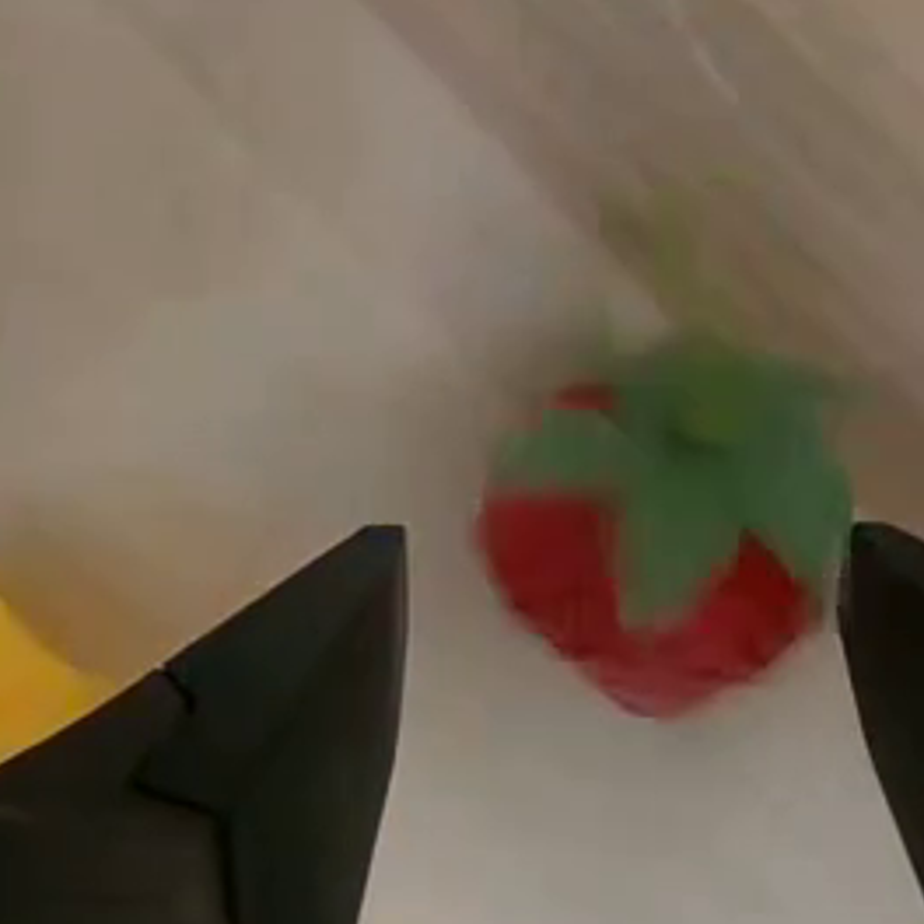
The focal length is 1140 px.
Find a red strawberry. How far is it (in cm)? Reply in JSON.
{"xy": [670, 502], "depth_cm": 11.0}
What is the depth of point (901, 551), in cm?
9.8
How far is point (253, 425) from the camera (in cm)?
13.0
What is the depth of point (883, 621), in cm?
9.6
